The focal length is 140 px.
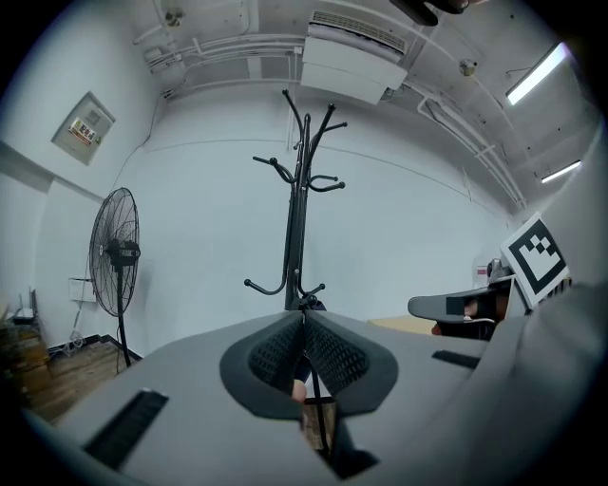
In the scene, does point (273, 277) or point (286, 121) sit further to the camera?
point (286, 121)

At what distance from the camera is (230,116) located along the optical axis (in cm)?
119.6

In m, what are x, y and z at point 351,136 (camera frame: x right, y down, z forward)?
(0.505, -1.135, 1.298)

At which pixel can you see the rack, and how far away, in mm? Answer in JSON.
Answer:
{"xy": [297, 208], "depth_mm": 440}

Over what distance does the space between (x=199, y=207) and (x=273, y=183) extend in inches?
24.79

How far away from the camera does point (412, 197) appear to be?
127.4cm

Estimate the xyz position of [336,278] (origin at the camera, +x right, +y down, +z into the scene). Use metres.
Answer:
(0.243, 0.274, 1.030)

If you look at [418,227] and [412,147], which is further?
[412,147]

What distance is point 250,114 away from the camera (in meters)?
1.22

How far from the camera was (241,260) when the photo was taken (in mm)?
968

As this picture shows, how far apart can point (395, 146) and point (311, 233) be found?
152.8 cm

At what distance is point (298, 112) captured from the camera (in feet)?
4.22

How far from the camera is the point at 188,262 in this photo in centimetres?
91.8

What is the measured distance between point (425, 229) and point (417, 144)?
1247 mm

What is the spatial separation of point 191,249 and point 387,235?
5.263ft

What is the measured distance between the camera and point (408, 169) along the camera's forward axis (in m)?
1.33

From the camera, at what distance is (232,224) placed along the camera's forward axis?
100.4 centimetres

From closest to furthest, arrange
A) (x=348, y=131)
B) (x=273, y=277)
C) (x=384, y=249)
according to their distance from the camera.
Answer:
(x=273, y=277) < (x=384, y=249) < (x=348, y=131)
